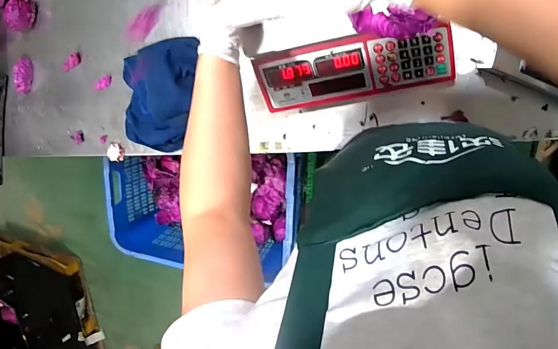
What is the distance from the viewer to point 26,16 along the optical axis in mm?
665

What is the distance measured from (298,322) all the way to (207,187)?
19.3 centimetres

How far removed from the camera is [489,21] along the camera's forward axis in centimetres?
19.0

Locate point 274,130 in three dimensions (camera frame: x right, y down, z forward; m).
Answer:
(-0.008, -0.075, 0.612)

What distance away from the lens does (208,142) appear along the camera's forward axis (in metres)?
0.395

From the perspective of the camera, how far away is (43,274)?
1708 mm

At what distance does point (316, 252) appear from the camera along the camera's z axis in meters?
0.271

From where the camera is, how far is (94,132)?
721 millimetres

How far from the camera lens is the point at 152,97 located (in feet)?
2.031

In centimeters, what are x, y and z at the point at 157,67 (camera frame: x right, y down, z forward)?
(-22.1, -19.0, 61.1)

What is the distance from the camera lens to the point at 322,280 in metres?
0.252

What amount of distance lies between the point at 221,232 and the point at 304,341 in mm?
164

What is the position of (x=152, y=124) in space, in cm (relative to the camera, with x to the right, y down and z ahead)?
(-24.1, -9.2, 65.9)

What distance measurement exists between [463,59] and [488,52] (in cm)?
4.8

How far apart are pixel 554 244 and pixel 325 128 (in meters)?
0.440

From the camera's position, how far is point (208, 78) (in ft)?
1.331
